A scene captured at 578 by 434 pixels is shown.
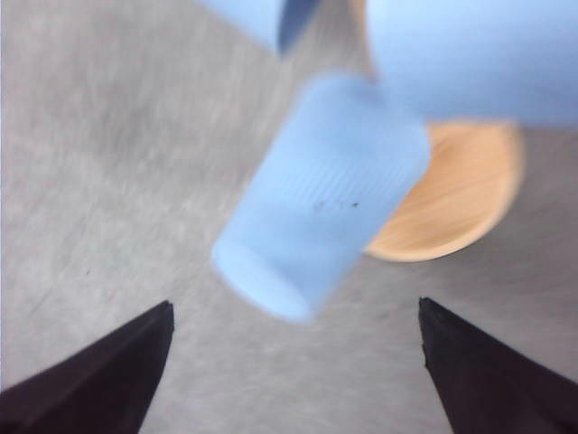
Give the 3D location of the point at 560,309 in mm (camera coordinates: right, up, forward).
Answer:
(178, -63, 278)

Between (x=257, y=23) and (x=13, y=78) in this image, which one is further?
(x=13, y=78)

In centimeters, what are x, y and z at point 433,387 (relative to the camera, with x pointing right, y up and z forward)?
(9.6, -12.1, 28.9)

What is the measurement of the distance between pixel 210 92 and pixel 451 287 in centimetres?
30.0

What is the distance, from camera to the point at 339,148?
0.604 ft

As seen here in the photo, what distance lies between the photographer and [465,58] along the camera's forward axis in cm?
12.3

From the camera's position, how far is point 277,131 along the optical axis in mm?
388

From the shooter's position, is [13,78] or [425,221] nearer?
[425,221]

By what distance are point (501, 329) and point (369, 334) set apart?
9.1cm

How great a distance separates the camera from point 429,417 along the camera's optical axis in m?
0.285

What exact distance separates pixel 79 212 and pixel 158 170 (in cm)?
10.3

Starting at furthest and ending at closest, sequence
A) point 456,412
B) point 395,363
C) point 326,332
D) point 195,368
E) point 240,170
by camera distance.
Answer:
point 240,170 → point 195,368 → point 326,332 → point 395,363 → point 456,412

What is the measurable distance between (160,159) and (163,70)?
10.9 centimetres

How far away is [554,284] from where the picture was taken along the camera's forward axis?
28.3cm

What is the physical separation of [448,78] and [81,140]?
1.489 feet

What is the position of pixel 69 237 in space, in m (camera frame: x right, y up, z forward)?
(-0.241, -0.023, 0.437)

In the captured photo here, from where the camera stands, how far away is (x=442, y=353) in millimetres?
107

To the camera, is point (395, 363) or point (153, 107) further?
point (153, 107)

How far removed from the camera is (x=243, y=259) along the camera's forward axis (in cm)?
18.3

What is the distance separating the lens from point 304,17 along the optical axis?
7.35 inches

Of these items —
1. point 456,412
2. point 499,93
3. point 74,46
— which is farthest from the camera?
point 74,46

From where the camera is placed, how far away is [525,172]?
0.308 metres

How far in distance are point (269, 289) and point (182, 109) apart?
0.307m
